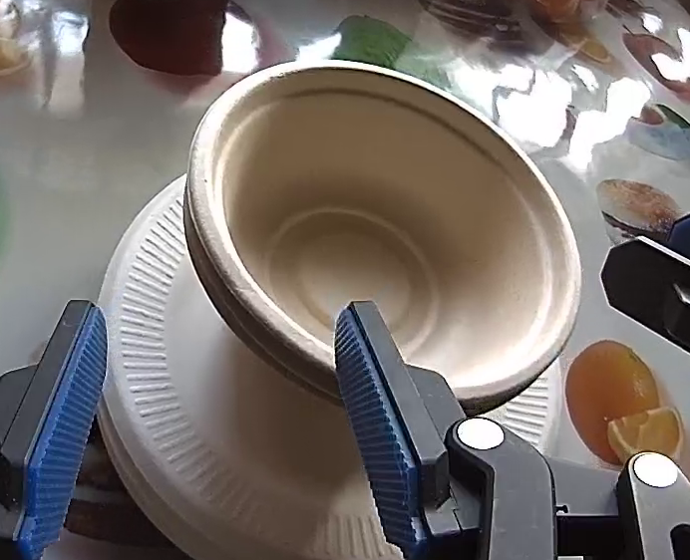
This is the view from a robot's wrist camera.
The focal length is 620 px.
[request] depth from camera for the point at column 63, row 237
Measure in mm.
[reply] Roughly 223 mm.
[request] Depth estimate for the point at column 77, row 438, please. Measure in mm.
[reply] Roughly 92 mm.
[request] From where this photo was taken, how far away is the point at column 467, row 145? Measure in mm.
[reply] Roughly 226 mm.
